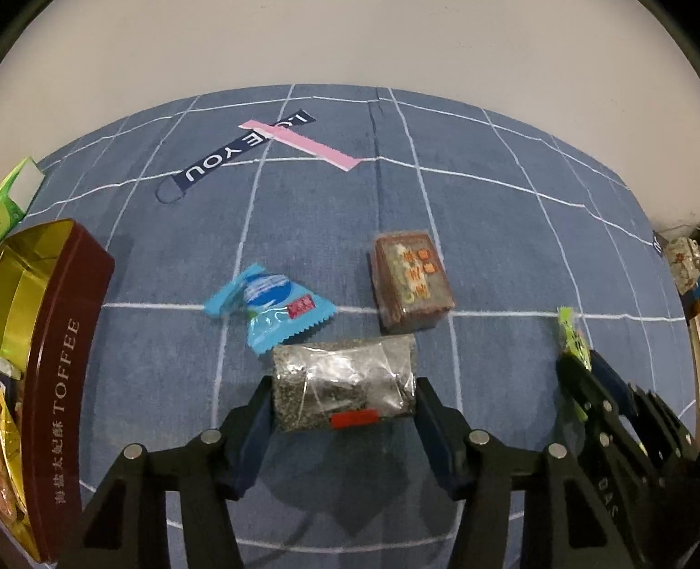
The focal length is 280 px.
- range to the spot at pixel (167, 199): 180 millimeters
- the spot at pixel (438, 354) compared to the spot at pixel (408, 189), nearer: The spot at pixel (438, 354)
- camera depth of the spot at pixel (141, 295): 142 millimeters
- sensor-to-spot at pixel (523, 446) distance: 117 millimeters
- closer one (the spot at pixel (452, 175), the spot at pixel (457, 309)): The spot at pixel (457, 309)
- estimated 3D distance, the spot at pixel (452, 175) to the spot at pixel (141, 295): 247 millimeters
- the spot at pixel (408, 189) to the spot at pixel (438, 354) straight line: 121 millimeters
- the spot at pixel (457, 309) → the spot at pixel (167, 199) length: 223 millimeters
